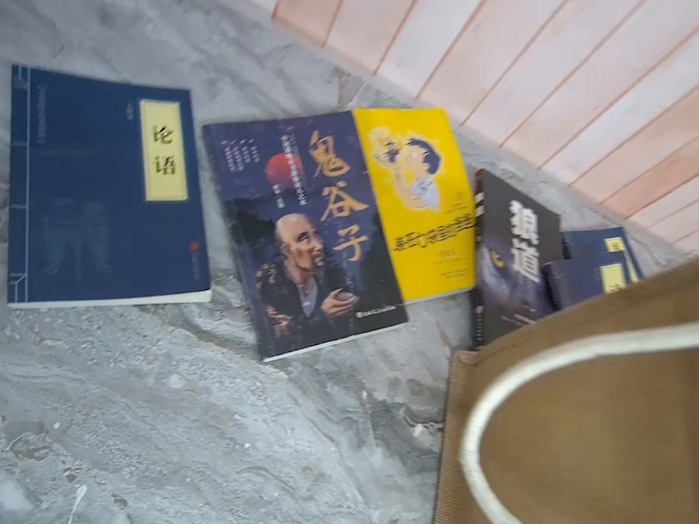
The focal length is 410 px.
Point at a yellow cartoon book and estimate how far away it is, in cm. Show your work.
Position in the image: (418, 174)
Edges: (400, 109), (449, 293)
Size in pixels = sqrt((449 - 400)^2 + (293 - 109)^2) = 190 px
Actual size ≈ 20.7 cm
Depth = focal length * actual size / size in pixels = 410 * 20.7 / 190 = 44.7 cm
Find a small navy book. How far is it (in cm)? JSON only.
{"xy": [106, 197], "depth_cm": 31.2}
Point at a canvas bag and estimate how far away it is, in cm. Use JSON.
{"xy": [669, 465], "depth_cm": 21.8}
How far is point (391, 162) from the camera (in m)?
0.438
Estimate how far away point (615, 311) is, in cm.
26.4
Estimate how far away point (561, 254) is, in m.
0.515
